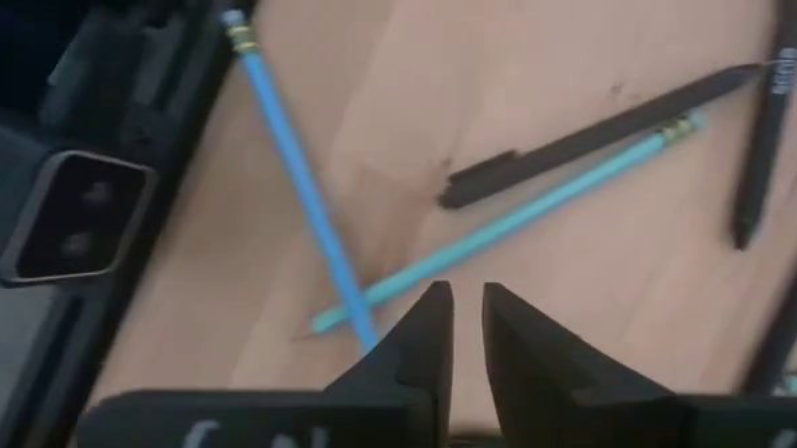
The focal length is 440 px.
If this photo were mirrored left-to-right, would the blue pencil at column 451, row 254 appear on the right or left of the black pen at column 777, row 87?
Right
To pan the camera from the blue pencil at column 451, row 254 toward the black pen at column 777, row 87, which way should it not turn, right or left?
Left
